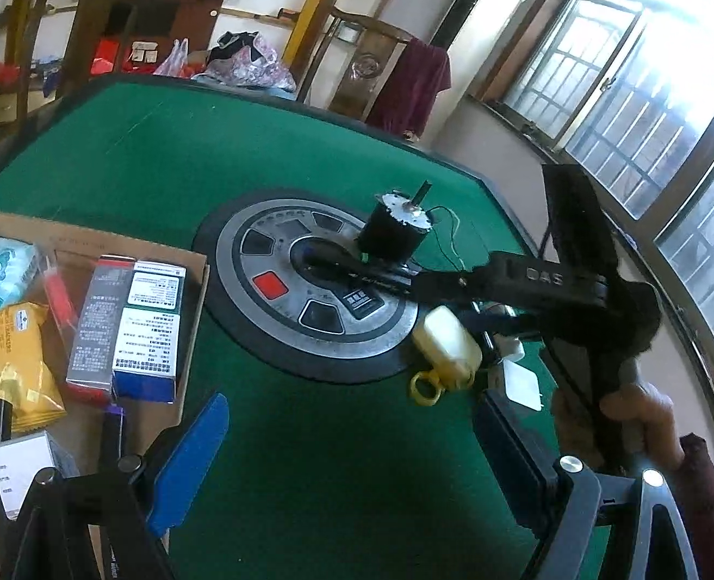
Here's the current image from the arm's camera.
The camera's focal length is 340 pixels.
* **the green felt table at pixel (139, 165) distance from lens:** 0.28 m
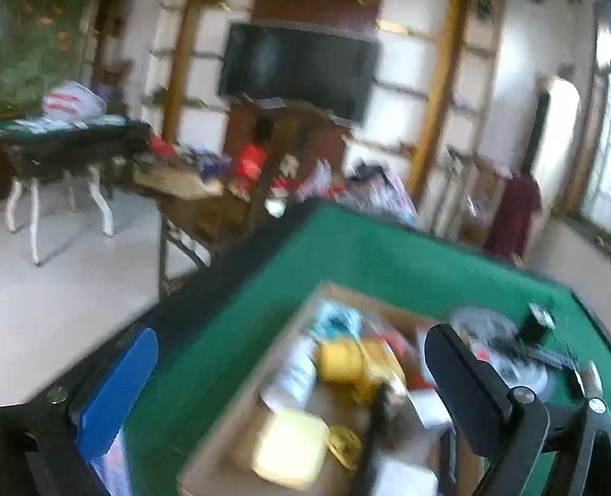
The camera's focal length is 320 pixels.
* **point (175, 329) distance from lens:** 0.26 m
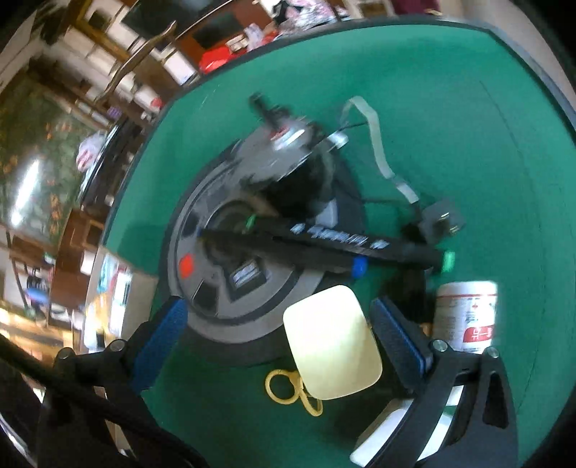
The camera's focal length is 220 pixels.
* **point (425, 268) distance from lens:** 0.10 m
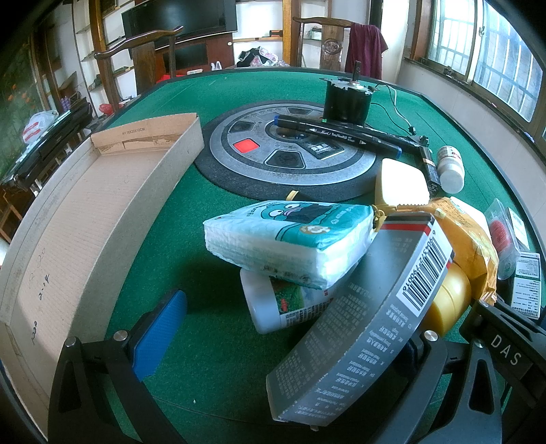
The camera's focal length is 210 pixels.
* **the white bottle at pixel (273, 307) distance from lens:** 0.08 m
